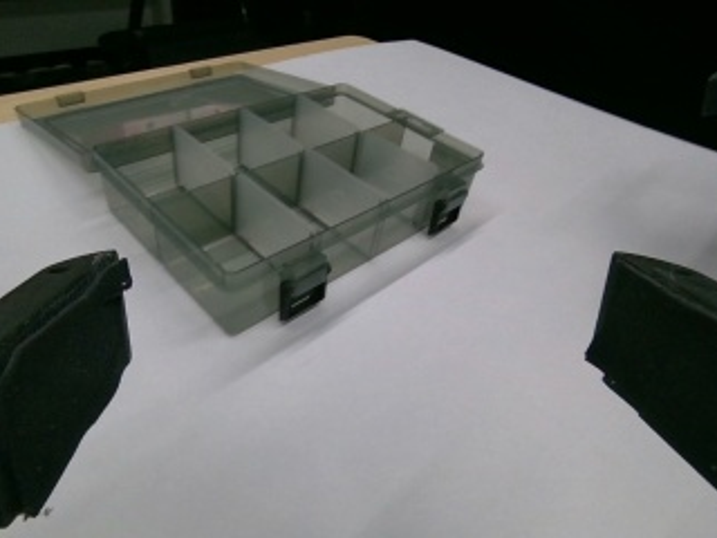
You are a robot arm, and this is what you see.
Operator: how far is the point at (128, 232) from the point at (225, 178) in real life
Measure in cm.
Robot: approx. 6.8cm
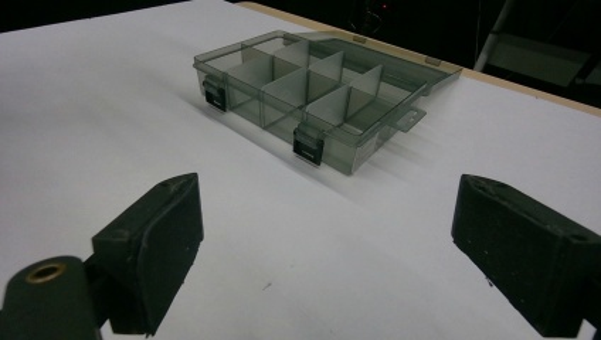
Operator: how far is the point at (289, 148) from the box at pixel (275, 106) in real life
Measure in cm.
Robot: approx. 3.8cm
